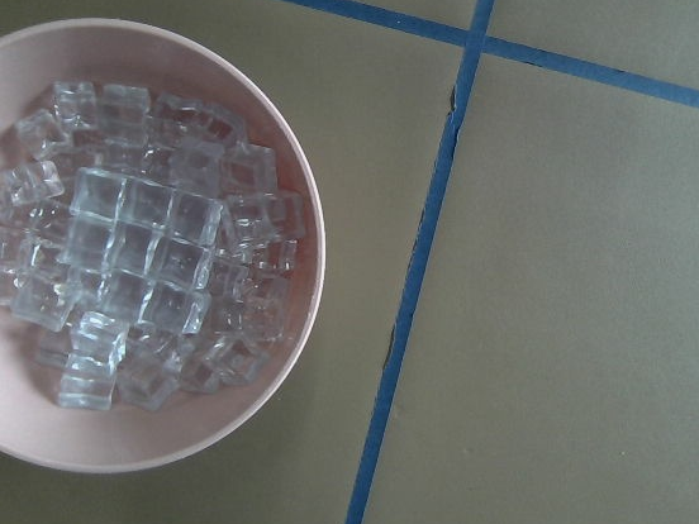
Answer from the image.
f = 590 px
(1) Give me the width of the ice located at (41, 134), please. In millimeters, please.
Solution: Probably around 22 millimeters.
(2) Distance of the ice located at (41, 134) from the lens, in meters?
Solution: I'd estimate 0.30 meters.
